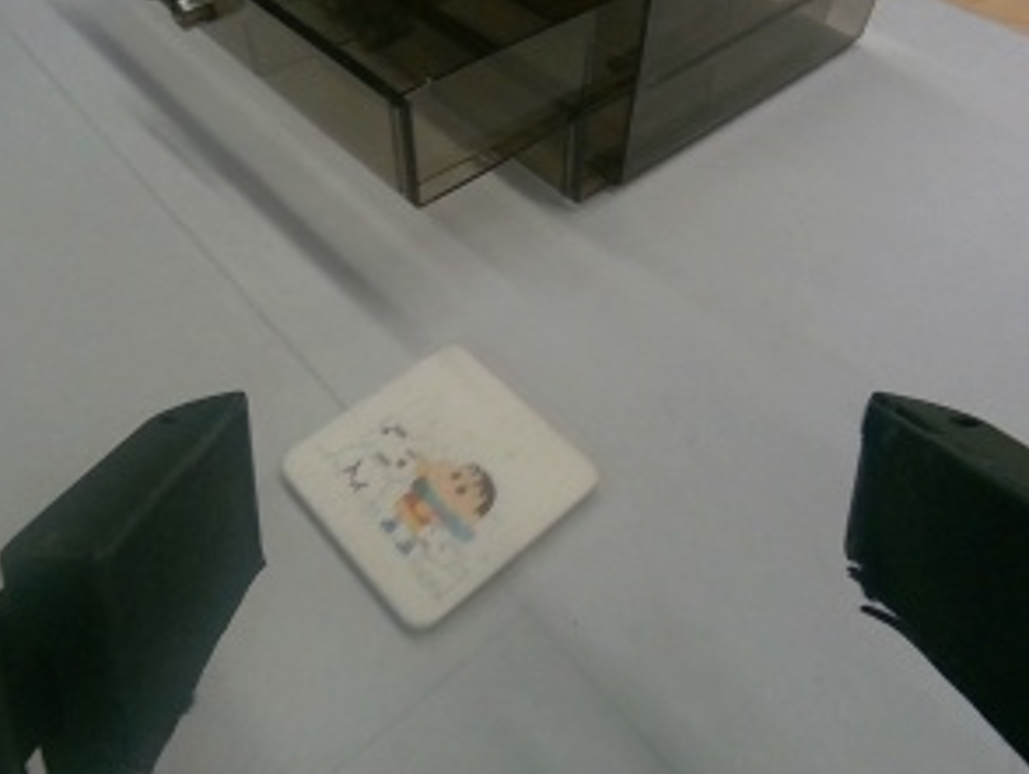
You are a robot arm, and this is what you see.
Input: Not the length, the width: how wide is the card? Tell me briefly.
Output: The true width of the card is 5.6 centimetres.
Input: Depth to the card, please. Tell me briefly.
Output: The estimated depth of the card from the camera is 18.1 centimetres.
